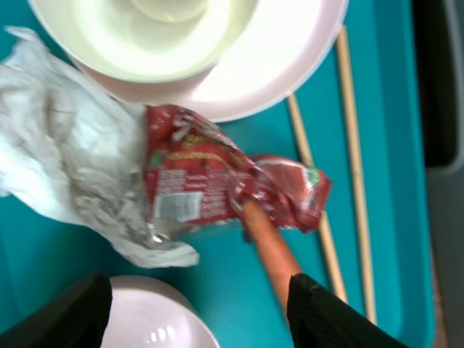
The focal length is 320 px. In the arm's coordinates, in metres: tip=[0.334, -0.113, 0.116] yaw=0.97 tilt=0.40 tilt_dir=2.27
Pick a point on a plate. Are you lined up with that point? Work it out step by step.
Plate: at (275, 54)
Spot straight below the gripper: (182, 223)
Error right in the image ≈ 0.061 m
Error up in the image ≈ 0.105 m
Image right, in the arm's axes = (cos(yaw), sin(yaw)) = (cos(0.97), sin(0.97)) = (0.565, 0.825)
Image up, in the arm's axes = (-sin(yaw), cos(yaw)) = (-0.825, 0.565)
Move = error right · image right + error up · image up = 0.061 · (0.565, 0.825) + 0.105 · (-0.825, 0.565) = (-0.052, 0.110) m
Target = tip + move = (0.334, -0.113) + (-0.052, 0.110) = (0.282, -0.003) m
Distance to move = √((-0.052)² + 0.110²) = 0.122 m
Lined up (within 0.02 m)? 0.122 ≥ 0.02, so no
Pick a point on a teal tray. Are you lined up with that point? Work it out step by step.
Teal tray: at (31, 252)
Spot straight below the gripper: (182, 223)
Error right in the image ≈ -0.098 m
Error up in the image ≈ -0.026 m
Image right, in the arm's axes = (cos(yaw), sin(yaw)) = (cos(0.97), sin(0.97)) = (0.565, 0.825)
Image up, in the arm's axes = (-sin(yaw), cos(yaw)) = (-0.825, 0.565)
Move = error right · image right + error up · image up = -0.098 · (0.565, 0.825) + (-0.026) · (-0.825, 0.565) = (-0.034, -0.096) m
Target = tip + move = (0.334, -0.113) + (-0.034, -0.096) = (0.300, -0.209) m
Distance to move = √((-0.034)² + (-0.096)²) = 0.102 m
Lined up (within 0.02 m)? 0.102 ≥ 0.02, so no
